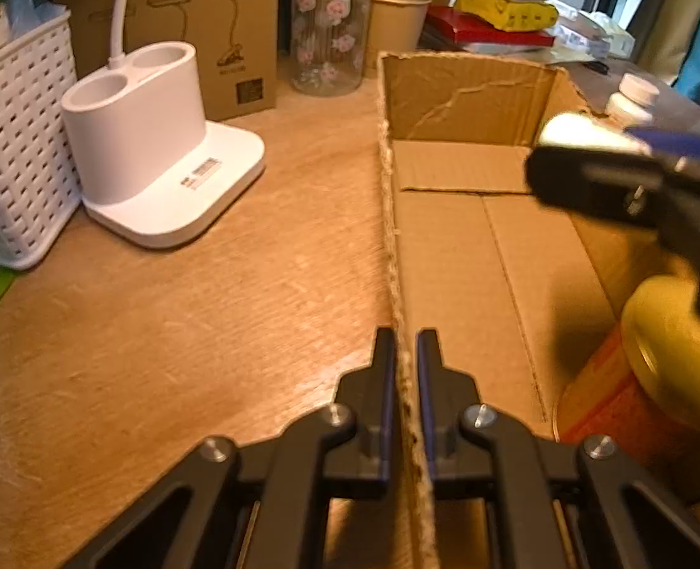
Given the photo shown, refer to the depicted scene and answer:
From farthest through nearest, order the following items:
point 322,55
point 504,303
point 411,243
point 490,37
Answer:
1. point 490,37
2. point 322,55
3. point 411,243
4. point 504,303

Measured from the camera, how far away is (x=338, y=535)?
0.112m

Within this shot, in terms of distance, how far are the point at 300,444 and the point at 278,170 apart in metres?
0.188

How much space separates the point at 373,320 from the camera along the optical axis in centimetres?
16.6

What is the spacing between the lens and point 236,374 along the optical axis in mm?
147

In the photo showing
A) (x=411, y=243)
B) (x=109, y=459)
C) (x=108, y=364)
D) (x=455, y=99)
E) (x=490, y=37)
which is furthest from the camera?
(x=490, y=37)

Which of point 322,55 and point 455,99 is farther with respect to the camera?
point 322,55

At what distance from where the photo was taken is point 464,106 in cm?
22.4

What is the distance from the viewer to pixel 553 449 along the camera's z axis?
0.071 metres

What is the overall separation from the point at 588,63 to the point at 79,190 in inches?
24.80

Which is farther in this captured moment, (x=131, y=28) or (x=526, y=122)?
(x=526, y=122)

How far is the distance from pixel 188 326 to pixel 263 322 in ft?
0.111

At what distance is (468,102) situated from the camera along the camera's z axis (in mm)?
222

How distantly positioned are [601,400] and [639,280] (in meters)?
0.079

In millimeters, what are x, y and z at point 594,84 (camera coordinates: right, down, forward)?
(314, -257, 378)

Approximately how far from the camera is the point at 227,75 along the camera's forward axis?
9.45 inches

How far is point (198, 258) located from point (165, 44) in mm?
141

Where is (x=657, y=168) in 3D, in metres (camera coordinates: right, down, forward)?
(0.064, -0.023, 0.059)

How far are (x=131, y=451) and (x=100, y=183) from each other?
0.448ft

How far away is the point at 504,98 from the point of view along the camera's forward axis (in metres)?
0.217

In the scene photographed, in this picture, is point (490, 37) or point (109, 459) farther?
point (490, 37)

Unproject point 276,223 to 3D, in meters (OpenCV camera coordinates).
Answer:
(-0.039, -0.032, 0.200)

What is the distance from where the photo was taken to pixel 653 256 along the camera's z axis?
0.135 m
